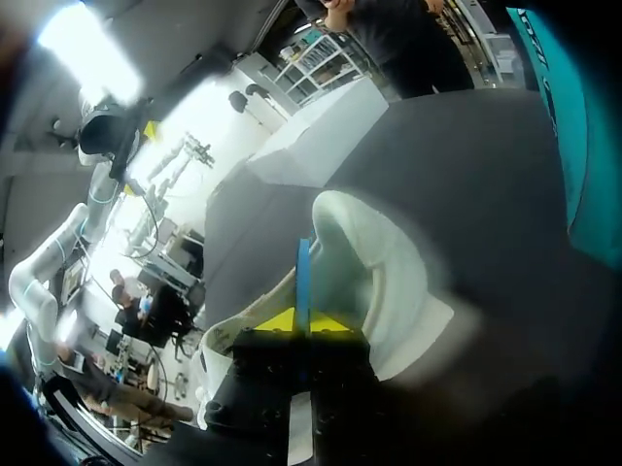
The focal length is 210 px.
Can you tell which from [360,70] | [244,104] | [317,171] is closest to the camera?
[317,171]

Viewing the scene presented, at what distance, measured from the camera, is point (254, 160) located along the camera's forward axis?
53.7 centimetres

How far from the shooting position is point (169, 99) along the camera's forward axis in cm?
303.2

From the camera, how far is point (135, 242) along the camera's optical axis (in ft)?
4.400

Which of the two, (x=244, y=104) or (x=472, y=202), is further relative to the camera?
(x=244, y=104)

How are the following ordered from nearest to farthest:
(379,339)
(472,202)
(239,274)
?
(379,339)
(472,202)
(239,274)

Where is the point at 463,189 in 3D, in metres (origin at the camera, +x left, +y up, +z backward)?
(-0.164, 0.047, -0.161)

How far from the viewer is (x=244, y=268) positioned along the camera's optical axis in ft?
1.336

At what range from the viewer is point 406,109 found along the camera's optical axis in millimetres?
333

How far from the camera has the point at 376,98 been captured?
0.377 meters

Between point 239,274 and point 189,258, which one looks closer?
point 239,274

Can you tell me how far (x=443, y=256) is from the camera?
0.481ft

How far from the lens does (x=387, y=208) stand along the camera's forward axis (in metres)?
0.229

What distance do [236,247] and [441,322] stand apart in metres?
0.490

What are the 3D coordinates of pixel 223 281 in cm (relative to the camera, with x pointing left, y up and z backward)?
(19.4, -10.9, -45.5)

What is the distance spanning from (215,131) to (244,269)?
4.491 meters

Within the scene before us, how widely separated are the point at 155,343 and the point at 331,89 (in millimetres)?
4914

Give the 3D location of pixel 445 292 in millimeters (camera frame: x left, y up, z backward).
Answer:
(-111, -45, -129)

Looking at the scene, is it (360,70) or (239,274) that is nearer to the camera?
(239,274)

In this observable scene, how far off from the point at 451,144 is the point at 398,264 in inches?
8.91

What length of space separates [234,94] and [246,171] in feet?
12.120

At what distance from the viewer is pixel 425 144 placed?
0.240 m

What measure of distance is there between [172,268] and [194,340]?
1044 millimetres
